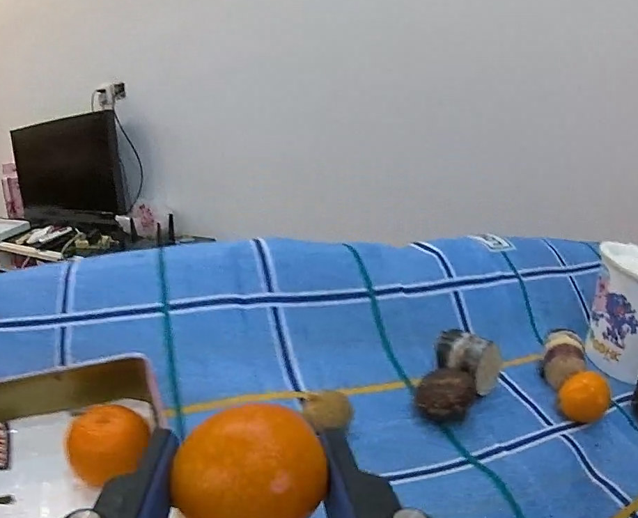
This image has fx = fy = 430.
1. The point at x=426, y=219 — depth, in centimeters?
roughly 127.3 centimeters
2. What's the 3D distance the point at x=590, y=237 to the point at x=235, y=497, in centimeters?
roughly 130.2 centimeters
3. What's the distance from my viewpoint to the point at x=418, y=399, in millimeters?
roughly 247 millimeters
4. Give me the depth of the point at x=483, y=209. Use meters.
roughly 1.193 meters
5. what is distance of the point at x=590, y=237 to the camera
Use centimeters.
roughly 107.7 centimeters
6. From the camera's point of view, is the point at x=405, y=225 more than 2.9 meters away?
no
